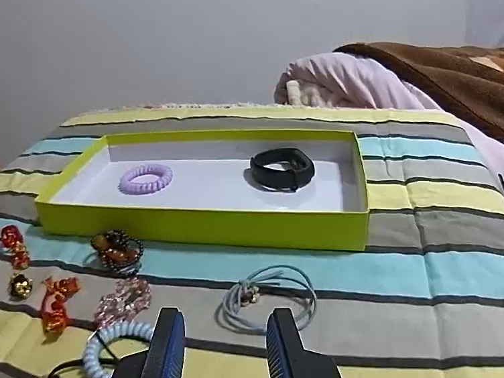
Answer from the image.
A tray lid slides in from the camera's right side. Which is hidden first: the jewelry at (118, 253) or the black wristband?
the black wristband
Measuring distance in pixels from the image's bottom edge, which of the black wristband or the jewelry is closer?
the jewelry
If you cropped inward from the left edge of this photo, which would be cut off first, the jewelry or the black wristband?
the jewelry
